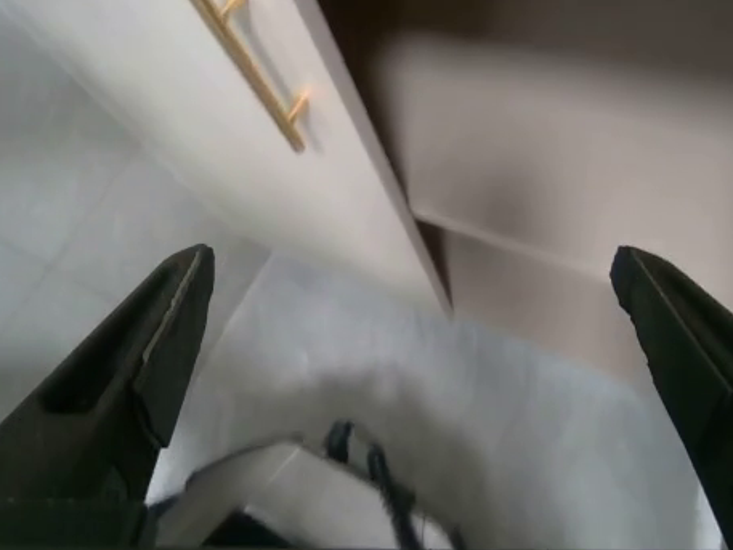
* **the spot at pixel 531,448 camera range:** 32 inches.
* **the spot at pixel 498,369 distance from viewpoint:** 35 inches.
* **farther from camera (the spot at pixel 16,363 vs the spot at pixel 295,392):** The spot at pixel 295,392.
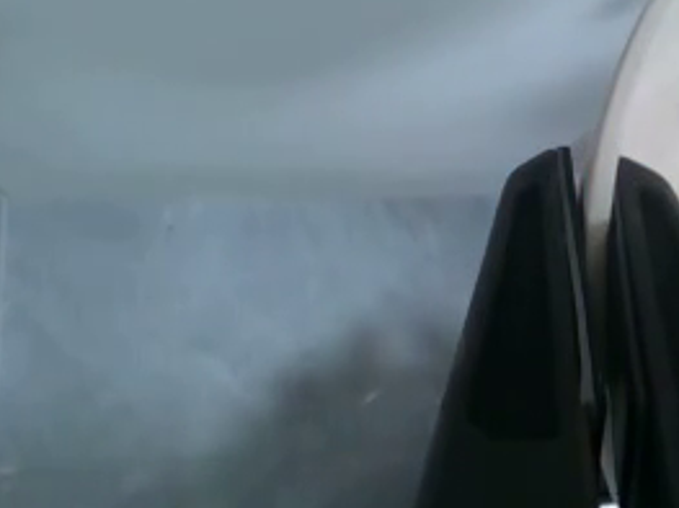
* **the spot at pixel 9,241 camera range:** 32 inches.
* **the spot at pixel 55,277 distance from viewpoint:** 32 inches.
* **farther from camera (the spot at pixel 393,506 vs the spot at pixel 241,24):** The spot at pixel 393,506.
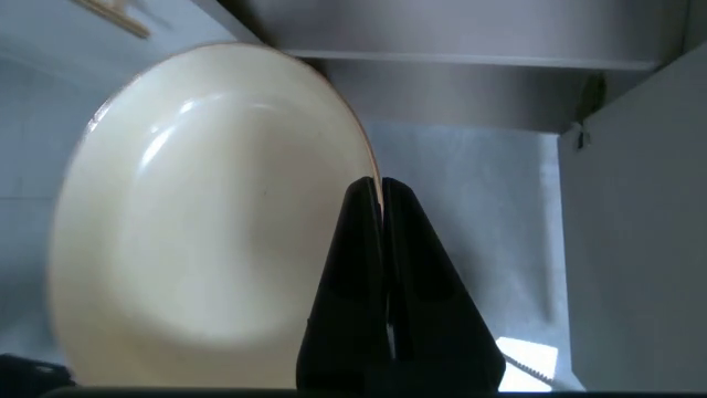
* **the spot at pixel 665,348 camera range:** 14 inches.
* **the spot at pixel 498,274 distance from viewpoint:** 30 inches.
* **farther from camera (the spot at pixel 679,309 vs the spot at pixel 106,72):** The spot at pixel 106,72.
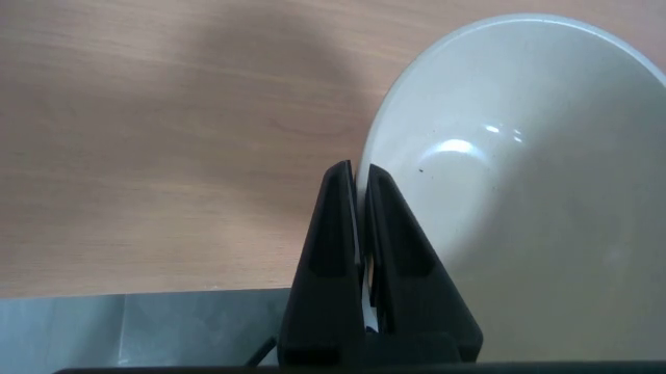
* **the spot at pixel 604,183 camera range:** 7 inches.
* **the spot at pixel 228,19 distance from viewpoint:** 10 inches.
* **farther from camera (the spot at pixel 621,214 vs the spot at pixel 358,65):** The spot at pixel 358,65.
